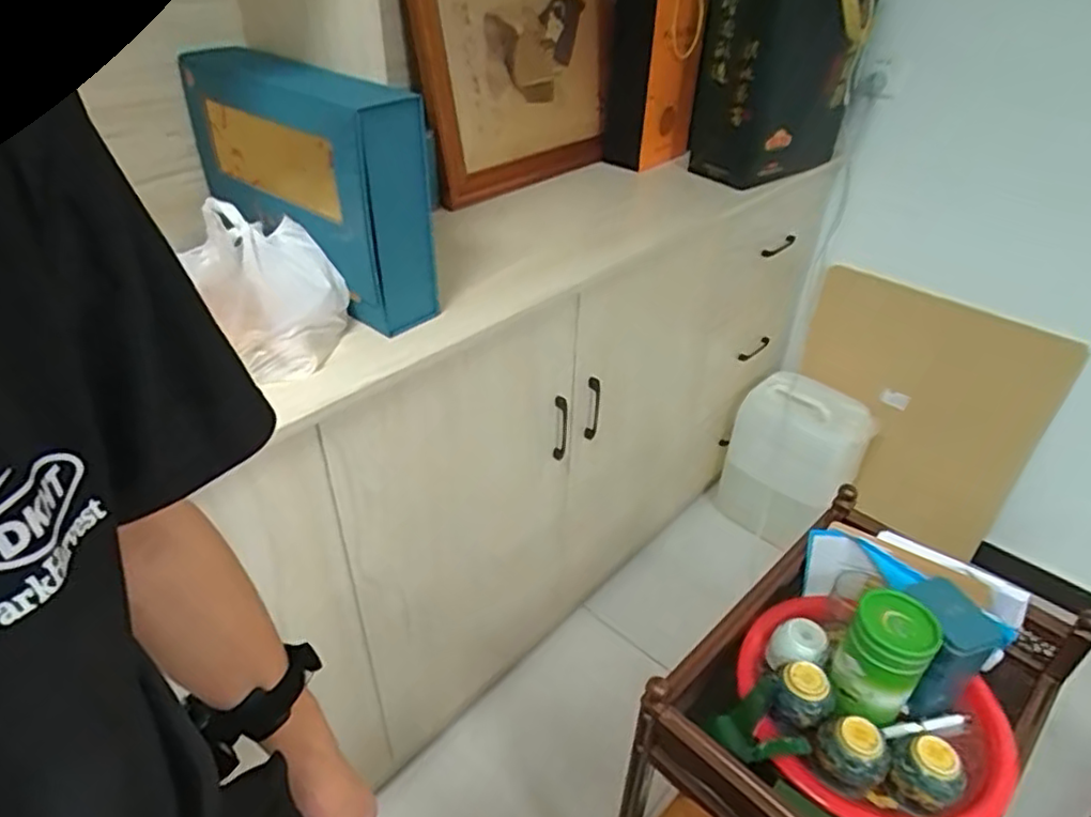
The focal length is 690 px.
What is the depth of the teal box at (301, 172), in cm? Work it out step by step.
Opposite edges: (382, 84), (382, 334)
Real size ≈ 30.1 cm
Size in pixels = 334 − 84 = 250 px
Depth = focal length × real size / size in pixels = 690 × 30.1 / 250 = 83.1 cm
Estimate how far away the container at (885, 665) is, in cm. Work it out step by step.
Opposite edges: (902, 591), (840, 713)
Real size ≈ 15.0 cm
Size in pixels = √((902 − 840)² + (713 − 591)²) = 137 px
Depth = focal length × real size / size in pixels = 690 × 15.0 / 137 = 75.5 cm
